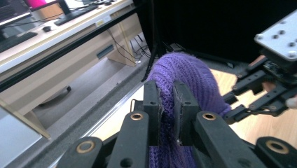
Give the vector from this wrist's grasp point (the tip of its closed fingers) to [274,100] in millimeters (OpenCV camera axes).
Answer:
(157, 15, 85)

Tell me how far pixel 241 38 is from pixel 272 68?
49.92 inches

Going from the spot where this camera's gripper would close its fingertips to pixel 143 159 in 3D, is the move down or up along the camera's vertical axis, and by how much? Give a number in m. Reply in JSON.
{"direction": "down", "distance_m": 0.017}

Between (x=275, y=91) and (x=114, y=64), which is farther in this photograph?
(x=114, y=64)

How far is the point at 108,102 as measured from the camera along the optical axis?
1.515 metres

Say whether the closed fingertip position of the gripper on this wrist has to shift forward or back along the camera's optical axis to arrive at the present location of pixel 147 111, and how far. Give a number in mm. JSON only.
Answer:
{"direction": "back", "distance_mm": 35}

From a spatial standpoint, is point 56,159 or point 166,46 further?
point 166,46

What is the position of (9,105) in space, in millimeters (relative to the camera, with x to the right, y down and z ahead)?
(-1006, 153, 1090)

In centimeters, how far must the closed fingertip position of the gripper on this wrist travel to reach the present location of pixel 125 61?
186.9

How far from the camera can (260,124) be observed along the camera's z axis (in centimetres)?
42.6

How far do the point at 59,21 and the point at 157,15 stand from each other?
88.6 centimetres

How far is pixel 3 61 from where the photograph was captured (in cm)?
98.1

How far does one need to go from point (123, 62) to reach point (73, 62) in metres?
0.722

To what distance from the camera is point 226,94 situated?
245mm

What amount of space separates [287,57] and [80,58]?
1.449m

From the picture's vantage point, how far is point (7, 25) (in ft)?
4.139

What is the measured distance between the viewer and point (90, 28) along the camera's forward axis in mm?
1342

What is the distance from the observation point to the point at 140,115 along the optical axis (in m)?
0.071

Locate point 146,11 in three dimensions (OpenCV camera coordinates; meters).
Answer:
(-0.018, -0.674, 1.407)

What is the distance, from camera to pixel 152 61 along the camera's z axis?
5.283 ft

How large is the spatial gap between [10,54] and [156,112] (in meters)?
1.370

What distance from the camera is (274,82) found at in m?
0.220

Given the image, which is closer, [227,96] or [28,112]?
[227,96]

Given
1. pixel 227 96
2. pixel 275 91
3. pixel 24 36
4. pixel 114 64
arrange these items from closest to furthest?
pixel 275 91
pixel 227 96
pixel 24 36
pixel 114 64

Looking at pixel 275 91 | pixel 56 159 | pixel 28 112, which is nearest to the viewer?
pixel 275 91

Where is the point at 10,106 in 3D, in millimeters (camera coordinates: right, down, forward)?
(-1004, 165, 1099)

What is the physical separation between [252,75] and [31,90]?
1416 mm
